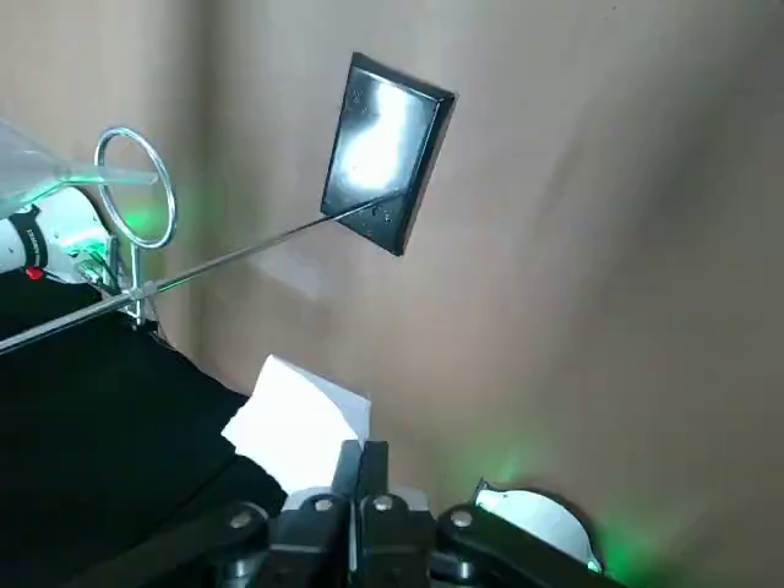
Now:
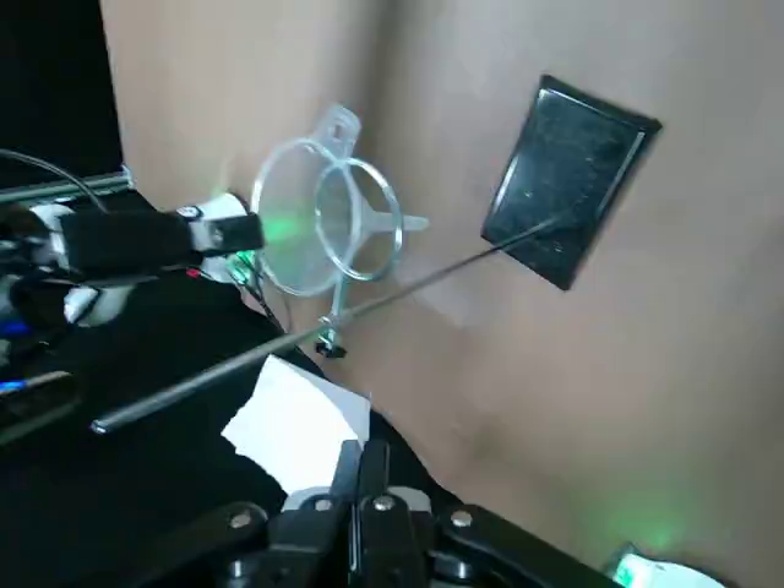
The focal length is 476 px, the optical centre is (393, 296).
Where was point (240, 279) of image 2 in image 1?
[94, 278]
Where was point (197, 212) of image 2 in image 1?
[33, 209]
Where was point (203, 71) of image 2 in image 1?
[19, 52]
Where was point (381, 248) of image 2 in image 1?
[233, 232]
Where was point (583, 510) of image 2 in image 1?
[444, 458]
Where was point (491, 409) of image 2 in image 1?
[355, 378]
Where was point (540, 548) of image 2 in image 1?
on the gripper
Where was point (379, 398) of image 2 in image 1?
[253, 384]
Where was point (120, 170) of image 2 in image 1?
out of view
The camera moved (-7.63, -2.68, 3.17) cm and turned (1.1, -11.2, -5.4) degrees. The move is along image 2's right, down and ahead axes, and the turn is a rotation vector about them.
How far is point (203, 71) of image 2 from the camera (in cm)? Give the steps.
Match in image 1: (19, 52)
Lens distortion: small
Without the rotation = (19, 52) rotated by (-1.1, 11.2, 5.4) degrees = (173, 64)
Parallax in x = 173 - 203 = -30 px
Pixels from centre = 173 - 393 = -220 px
Depth = (focal length * move right - pixels from centre * move ahead) / parallax = (476 * (-7.63) - (-220) * 3.17) / (-30) = (-3631.88 - (-697.4)) / (-30) = -2934.48 / (-30) = 97.8 cm
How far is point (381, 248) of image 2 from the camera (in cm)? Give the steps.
Match in image 1: (233, 232)
Lens distortion: small
Without the rotation = (233, 232) rotated by (-1.1, 11.2, 5.4) degrees = (337, 234)
Parallax in x = 337 - 381 = -44 px
Pixels from centre = 337 - 393 = -56 px
Depth = (focal length * move right - pixels from centre * move ahead) / parallax = (476 * (-7.63) - (-56) * 3.17) / (-44) = (-3631.88 - (-177.52)) / (-44) = -3454.36 / (-44) = 78.5 cm
